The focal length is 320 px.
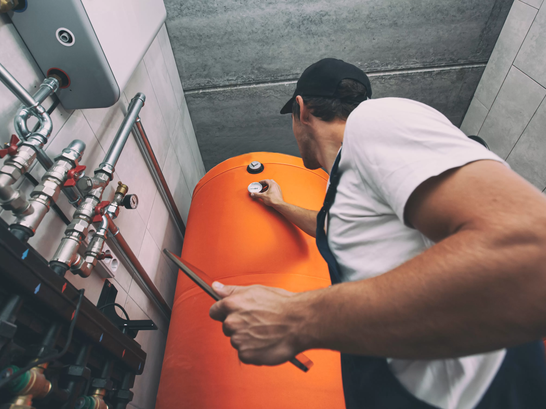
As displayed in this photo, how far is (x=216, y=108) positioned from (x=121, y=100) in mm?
986

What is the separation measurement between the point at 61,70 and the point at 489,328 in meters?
0.95

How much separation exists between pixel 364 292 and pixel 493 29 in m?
2.19

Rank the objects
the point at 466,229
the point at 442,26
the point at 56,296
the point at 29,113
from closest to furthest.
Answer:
the point at 466,229 < the point at 56,296 < the point at 29,113 < the point at 442,26

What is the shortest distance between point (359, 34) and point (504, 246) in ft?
6.10

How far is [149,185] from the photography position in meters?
1.32

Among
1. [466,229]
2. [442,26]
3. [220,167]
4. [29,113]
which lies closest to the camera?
[466,229]

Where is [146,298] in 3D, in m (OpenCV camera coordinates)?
(-0.48, 0.36, 1.20)

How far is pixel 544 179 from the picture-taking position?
1.59 metres

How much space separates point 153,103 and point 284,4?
919 millimetres

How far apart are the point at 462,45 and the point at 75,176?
2.19m

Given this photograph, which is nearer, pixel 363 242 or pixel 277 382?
pixel 363 242

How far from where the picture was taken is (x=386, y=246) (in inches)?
20.8

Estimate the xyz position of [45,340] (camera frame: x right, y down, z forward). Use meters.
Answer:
(-0.39, 0.23, 0.55)

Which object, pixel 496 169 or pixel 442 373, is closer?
pixel 496 169

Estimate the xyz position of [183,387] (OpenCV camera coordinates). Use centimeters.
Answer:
(-23, 47, 82)

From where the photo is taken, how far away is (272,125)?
2.18 metres

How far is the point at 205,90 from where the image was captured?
6.52ft

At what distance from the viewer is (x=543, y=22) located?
4.99 feet

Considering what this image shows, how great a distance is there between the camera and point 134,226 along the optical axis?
3.72 ft

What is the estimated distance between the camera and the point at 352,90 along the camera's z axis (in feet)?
2.94

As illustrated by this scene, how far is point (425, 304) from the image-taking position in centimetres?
35

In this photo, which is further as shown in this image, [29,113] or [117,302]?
[117,302]
